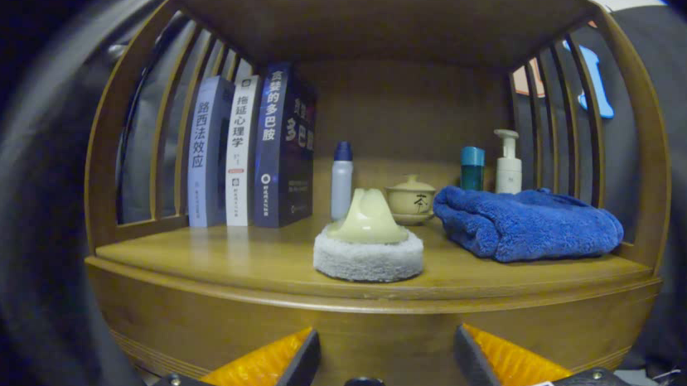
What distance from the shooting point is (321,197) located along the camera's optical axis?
515mm

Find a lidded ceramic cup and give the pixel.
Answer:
[411,199]

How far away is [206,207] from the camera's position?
1.143ft

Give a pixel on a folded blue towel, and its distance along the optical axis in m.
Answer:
[528, 224], 0.178 m

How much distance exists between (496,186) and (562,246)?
0.258 meters

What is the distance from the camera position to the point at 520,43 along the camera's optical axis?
328 mm

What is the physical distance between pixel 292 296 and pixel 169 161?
31.2 cm

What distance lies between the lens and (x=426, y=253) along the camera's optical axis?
0.740 feet

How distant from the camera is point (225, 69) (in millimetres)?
420

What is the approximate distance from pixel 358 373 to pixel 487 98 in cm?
56.8

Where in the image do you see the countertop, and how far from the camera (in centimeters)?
(248, 257), 20.5 centimeters

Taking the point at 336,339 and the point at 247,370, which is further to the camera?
the point at 336,339

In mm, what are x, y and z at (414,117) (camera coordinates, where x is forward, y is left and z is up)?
(494, -131, 172)

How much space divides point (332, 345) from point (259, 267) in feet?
0.262

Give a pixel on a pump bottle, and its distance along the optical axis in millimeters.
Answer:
(508,161), 388 millimeters

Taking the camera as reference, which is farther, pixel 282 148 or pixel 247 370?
pixel 282 148

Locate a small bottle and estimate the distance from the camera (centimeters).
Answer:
(341,178), 40.9 centimeters

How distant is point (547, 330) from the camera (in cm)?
11.9

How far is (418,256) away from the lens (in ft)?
0.542

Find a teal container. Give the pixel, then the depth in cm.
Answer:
(472, 168), 39.2 cm

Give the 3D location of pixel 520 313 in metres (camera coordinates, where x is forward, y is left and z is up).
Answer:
(0.122, -0.105, -0.081)

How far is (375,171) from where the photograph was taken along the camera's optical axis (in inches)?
19.81

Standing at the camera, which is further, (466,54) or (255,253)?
(466,54)
